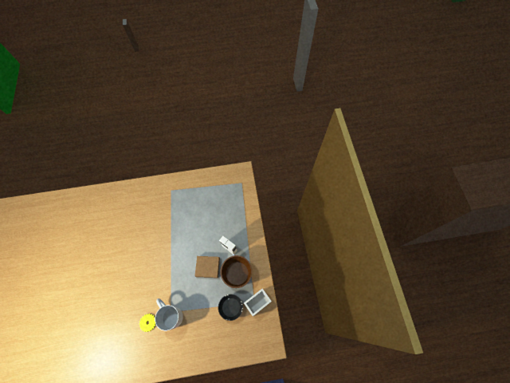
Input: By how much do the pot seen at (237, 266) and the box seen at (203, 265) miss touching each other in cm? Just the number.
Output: 1.6
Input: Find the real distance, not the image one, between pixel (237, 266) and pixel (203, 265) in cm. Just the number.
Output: 11.9
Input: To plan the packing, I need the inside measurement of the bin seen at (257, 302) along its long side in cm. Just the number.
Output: 6.5
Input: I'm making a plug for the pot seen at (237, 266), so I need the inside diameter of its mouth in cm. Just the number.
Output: 9.9
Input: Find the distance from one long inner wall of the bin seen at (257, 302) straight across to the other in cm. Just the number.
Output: 3.9
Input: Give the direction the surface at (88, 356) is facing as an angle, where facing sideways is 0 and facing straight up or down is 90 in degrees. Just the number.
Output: 90
